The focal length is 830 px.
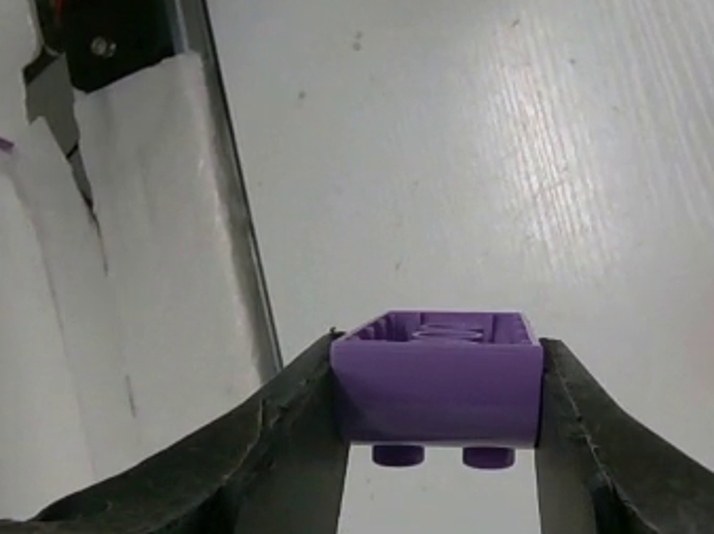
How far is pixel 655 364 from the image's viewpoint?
33.2cm

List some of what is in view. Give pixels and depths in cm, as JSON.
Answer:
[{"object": "purple brick", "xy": [438, 372], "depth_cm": 12.4}, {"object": "table", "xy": [518, 5], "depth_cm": 36.9}]

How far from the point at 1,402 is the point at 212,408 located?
0.18m

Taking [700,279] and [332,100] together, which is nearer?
[700,279]

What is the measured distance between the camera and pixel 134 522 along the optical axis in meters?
0.07

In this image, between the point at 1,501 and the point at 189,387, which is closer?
the point at 189,387

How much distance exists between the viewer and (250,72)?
1.467 feet

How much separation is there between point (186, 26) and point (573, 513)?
432 mm

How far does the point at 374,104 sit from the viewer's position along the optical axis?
40.6 cm

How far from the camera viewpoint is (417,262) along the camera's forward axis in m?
0.39

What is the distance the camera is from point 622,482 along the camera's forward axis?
8.0 centimetres

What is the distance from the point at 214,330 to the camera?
0.45 meters

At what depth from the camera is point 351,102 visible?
41.4 centimetres

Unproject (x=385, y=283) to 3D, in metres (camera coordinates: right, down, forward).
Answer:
(0.014, 0.008, 0.400)

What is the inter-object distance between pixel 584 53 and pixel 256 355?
22.0 cm

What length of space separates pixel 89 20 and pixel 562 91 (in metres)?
0.28

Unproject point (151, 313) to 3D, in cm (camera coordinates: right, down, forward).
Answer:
(-11.1, 2.5, 47.1)

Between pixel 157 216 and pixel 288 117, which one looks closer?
pixel 288 117
